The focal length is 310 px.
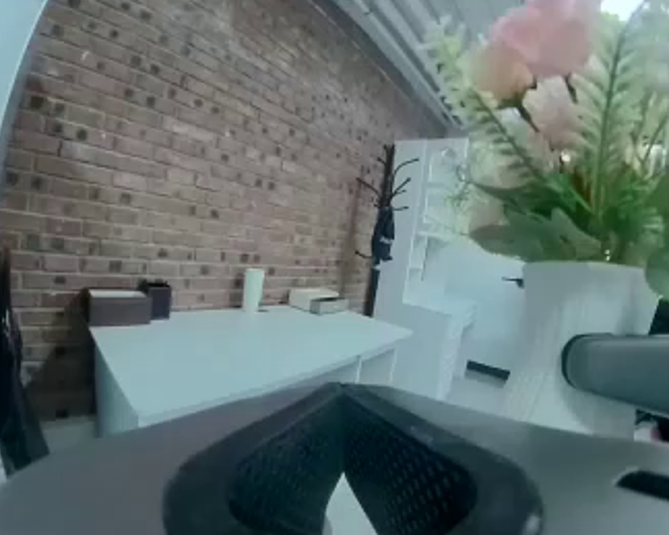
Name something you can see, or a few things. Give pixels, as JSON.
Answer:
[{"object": "flowers", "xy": [587, 147]}]

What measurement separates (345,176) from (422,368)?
1.36 metres

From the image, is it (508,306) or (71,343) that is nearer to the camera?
(71,343)

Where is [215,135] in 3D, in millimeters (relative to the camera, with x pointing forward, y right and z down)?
(1134, -479, -526)

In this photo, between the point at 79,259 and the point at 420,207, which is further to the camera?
the point at 420,207

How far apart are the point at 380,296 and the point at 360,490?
2039 millimetres

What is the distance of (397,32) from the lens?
5.560 feet

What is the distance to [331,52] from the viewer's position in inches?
60.77

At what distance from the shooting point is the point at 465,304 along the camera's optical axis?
2.50m

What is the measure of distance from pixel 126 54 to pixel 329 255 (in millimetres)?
1426

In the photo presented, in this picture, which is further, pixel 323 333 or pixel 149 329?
pixel 323 333

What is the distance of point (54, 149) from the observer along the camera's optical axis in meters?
0.70

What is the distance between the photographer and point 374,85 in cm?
194.1

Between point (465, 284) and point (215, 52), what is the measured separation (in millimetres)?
2774

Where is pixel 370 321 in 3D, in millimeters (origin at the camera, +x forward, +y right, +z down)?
(1581, 184, 276)

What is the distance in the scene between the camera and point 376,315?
2120 millimetres

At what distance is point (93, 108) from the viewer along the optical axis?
0.76 meters

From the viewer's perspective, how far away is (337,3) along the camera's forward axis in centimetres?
149.5
